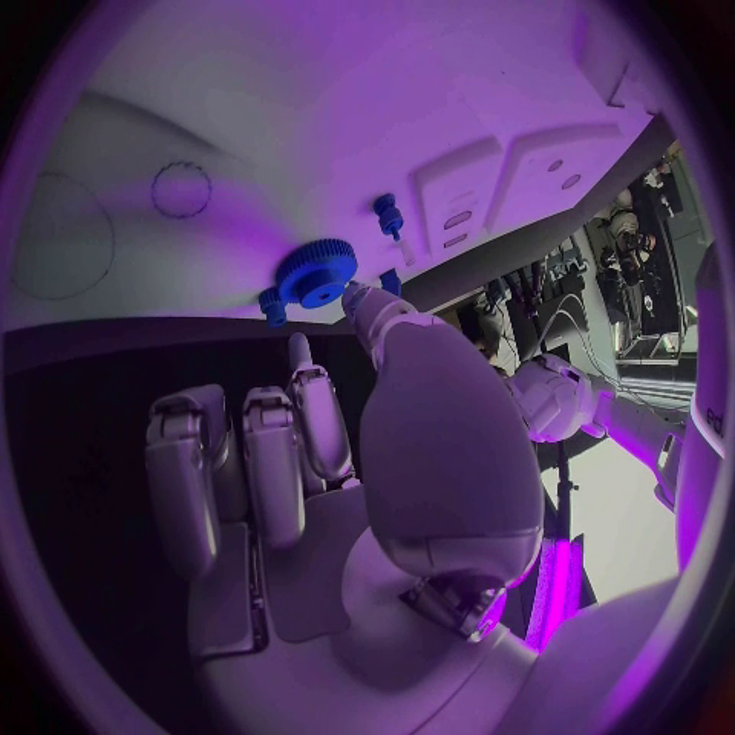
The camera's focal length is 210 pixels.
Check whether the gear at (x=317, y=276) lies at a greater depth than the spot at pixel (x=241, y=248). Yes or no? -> Yes.
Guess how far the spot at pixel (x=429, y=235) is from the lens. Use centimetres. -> 15.1 centimetres.
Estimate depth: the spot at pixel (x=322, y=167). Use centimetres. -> 7.3 centimetres.
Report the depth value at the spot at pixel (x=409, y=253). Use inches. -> 6.5 inches.
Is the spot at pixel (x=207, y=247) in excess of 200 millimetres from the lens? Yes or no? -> No.
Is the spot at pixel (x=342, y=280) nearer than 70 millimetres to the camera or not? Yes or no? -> No.
